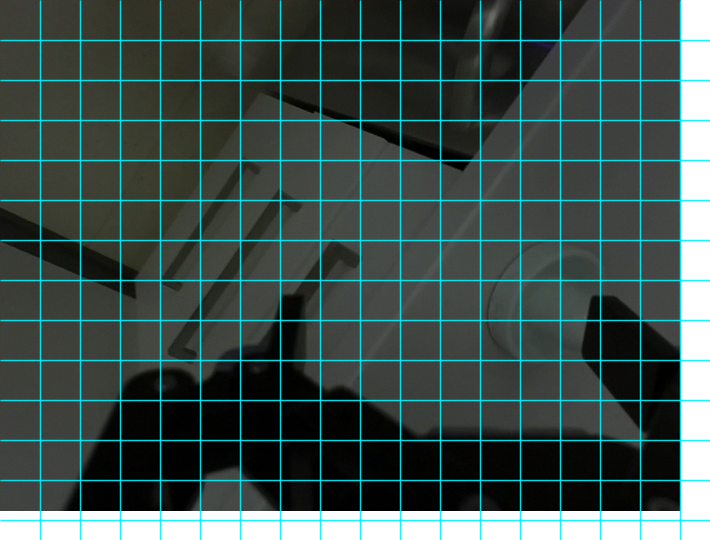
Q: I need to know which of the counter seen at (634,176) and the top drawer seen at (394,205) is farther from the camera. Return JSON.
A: {"value": "top drawer"}
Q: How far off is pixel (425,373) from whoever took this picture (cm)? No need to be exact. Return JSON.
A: {"value_cm": 41}
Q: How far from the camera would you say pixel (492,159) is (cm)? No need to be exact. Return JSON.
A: {"value_cm": 39}
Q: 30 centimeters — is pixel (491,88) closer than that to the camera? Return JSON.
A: {"value": false}
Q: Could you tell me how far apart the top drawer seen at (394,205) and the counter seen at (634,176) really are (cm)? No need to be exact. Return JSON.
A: {"value_cm": 20}
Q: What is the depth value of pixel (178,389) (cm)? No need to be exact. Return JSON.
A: {"value_cm": 11}
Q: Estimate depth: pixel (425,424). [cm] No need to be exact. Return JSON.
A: {"value_cm": 43}
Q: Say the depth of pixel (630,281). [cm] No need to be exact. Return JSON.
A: {"value_cm": 47}
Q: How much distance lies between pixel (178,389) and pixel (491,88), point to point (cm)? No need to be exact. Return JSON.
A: {"value_cm": 42}
